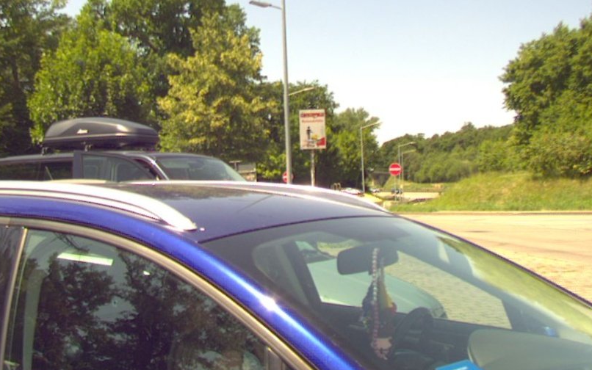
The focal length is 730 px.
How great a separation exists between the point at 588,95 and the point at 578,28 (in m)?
7.36

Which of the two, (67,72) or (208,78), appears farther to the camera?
(67,72)

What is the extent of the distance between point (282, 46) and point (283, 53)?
28 cm

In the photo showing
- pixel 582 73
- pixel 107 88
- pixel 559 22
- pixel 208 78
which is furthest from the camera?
pixel 559 22

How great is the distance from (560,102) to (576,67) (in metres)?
2.39

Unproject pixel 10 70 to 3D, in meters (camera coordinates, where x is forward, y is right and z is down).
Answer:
(43.46, -17.78, -7.00)

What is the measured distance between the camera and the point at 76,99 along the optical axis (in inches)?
1289

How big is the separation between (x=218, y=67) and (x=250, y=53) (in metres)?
1.23

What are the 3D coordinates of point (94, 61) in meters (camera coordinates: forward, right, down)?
(34.05, -9.68, -5.79)

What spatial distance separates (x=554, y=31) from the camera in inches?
2052

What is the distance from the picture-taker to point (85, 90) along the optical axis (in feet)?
109

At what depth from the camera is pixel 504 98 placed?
5414 cm

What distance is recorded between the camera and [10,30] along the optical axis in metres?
45.5

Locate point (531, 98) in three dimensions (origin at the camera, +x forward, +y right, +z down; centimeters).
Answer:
(4974, 1460, -534)

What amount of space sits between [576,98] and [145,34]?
38247mm

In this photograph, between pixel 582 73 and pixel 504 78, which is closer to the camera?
pixel 582 73

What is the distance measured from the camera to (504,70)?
52.7 m

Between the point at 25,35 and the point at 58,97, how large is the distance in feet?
49.7

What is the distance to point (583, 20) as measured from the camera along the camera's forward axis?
5326 cm

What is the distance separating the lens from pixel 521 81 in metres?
52.6

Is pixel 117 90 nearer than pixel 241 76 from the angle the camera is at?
No

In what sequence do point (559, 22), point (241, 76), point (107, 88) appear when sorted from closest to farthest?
point (241, 76) < point (107, 88) < point (559, 22)

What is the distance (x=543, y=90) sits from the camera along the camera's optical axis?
50868 millimetres
